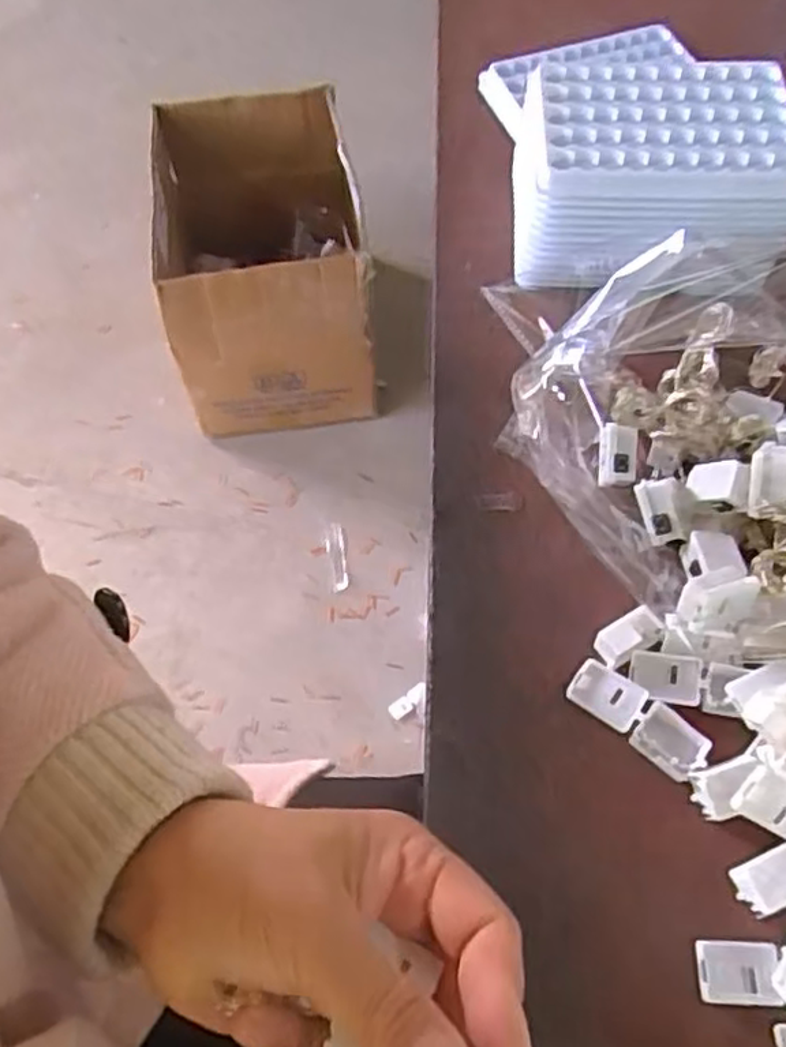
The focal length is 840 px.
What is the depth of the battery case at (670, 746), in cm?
32.4
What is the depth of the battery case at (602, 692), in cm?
33.5
